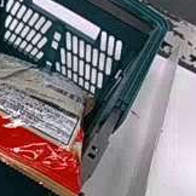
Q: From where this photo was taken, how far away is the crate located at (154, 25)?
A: 24.7 centimetres
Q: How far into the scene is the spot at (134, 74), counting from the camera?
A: 20.6 centimetres
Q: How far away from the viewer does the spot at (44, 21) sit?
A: 30.5 centimetres
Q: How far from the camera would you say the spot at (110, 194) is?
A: 32.2 centimetres
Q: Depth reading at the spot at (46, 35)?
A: 31.9 centimetres
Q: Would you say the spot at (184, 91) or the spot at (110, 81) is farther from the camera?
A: the spot at (184, 91)
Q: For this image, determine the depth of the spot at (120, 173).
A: 34.0 centimetres
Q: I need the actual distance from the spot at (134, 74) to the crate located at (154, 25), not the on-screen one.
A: 6.6 centimetres
